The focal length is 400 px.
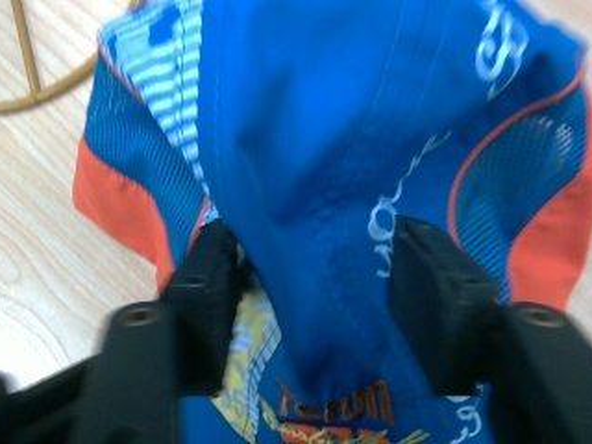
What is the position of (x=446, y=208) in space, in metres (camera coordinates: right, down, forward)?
(0.035, -0.003, 0.095)

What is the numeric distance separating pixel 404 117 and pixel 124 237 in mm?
132

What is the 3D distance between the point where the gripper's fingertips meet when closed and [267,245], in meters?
0.034

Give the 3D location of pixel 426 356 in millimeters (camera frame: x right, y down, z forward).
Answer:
(25, 25, 77)

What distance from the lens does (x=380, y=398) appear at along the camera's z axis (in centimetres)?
9.6

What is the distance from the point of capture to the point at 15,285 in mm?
181

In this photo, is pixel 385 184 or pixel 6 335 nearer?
pixel 385 184

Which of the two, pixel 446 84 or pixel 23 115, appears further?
pixel 23 115

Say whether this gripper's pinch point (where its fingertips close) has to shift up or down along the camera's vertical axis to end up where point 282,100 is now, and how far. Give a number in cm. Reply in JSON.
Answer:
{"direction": "up", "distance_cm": 3.2}

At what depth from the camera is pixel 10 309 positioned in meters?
0.180

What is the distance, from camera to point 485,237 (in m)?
0.111

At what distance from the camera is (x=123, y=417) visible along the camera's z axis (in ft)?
0.154

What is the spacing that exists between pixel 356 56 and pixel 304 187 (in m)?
0.029

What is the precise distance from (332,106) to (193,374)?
6.0 cm

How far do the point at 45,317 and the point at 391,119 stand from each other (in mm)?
175

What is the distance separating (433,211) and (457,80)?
29 mm

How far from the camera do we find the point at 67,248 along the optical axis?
0.600ft

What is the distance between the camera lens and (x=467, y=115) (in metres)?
0.094

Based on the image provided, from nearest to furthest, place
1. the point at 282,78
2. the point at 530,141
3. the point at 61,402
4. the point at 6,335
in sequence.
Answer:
1. the point at 61,402
2. the point at 282,78
3. the point at 530,141
4. the point at 6,335

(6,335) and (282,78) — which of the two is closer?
(282,78)

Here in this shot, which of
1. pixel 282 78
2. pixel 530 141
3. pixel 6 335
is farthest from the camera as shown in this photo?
pixel 6 335

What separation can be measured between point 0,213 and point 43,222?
2.3 centimetres

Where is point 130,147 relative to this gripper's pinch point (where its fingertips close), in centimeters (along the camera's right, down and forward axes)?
(-6.3, -3.3, 2.6)

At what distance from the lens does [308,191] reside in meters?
0.090

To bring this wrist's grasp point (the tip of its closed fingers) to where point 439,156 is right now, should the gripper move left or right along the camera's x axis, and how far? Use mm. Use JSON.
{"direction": "right", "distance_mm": 26}

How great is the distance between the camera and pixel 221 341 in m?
0.076

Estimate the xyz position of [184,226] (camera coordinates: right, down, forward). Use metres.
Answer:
(-0.036, 0.001, 0.127)
